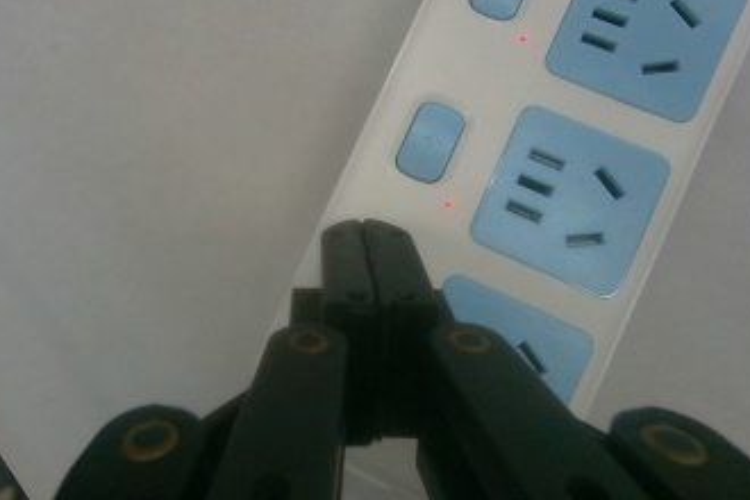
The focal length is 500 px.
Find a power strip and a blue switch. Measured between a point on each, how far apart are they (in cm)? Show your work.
Power strip: pixel (496, 76), depth ≈ 11.2 cm
Blue switch: pixel (428, 139), depth ≈ 11.3 cm
Difference in the image plane ≈ 2.1 cm
Depth difference = 11.3 − 11.2 = 0.1 cm
Distance = √(difference in the image plane² + depth difference²) = √(2.1² + 0.1²) = 2.1 cm
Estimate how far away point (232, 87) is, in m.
0.15
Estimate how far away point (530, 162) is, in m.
0.11
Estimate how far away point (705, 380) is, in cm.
12.9
